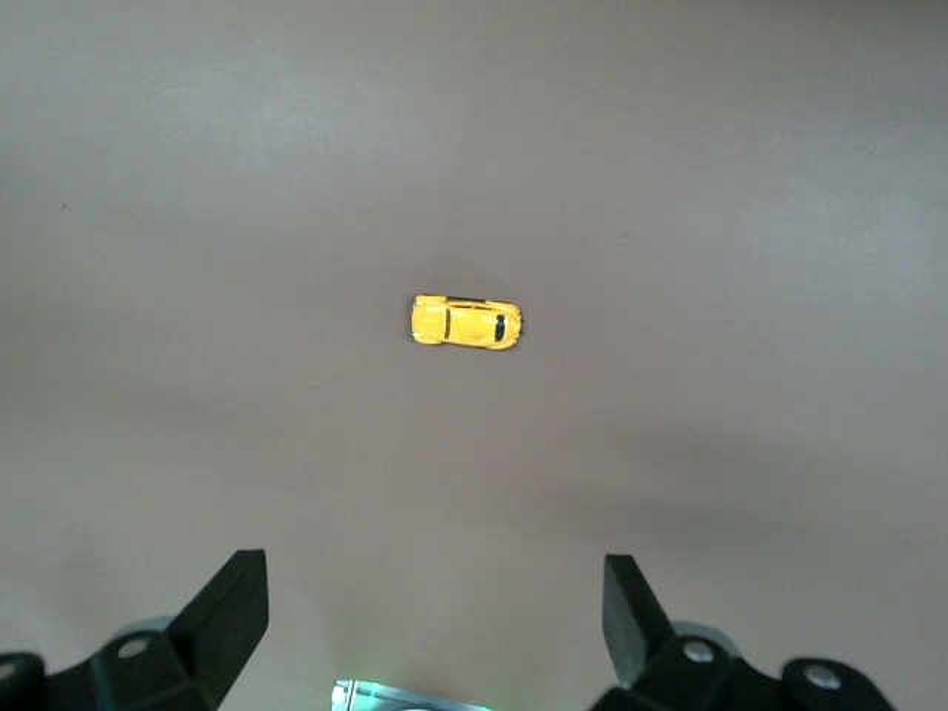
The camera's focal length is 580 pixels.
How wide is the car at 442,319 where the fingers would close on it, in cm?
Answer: 4.4 cm
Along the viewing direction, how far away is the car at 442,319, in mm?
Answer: Maybe 551 mm.
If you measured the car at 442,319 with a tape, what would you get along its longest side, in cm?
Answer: I make the car at 442,319 about 10.5 cm.
